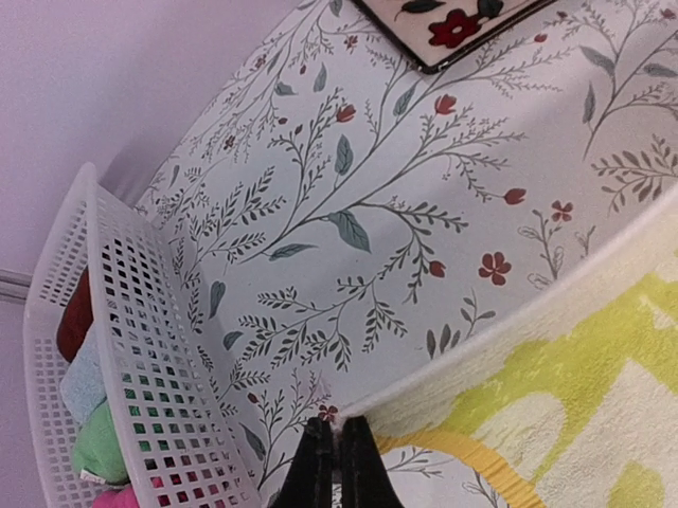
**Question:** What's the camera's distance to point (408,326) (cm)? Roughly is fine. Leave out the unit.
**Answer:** 19

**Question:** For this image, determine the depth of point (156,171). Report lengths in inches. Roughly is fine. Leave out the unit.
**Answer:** 15

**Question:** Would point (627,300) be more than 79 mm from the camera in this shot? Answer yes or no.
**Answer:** yes

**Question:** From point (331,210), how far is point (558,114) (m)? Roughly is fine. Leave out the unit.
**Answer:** 0.15

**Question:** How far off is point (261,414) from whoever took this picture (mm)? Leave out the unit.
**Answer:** 229

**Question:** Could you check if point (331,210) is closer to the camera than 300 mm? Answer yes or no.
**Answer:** yes

